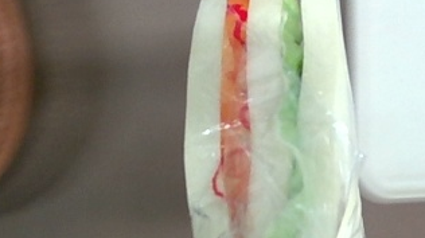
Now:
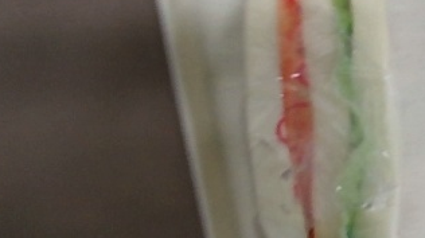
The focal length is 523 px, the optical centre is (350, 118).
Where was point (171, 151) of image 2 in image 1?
hidden
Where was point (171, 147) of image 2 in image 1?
hidden
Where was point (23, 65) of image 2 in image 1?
hidden
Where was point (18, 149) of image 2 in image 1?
hidden
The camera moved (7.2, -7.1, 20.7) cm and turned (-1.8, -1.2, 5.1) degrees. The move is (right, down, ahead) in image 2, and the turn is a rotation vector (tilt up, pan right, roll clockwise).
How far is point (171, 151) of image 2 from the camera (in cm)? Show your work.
Same point in image 1: hidden, so can't triangulate
Depth by eye ≈ 23.2 cm
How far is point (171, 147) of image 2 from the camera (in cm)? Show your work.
Same point in image 1: hidden, so can't triangulate
Depth by eye ≈ 23.2 cm
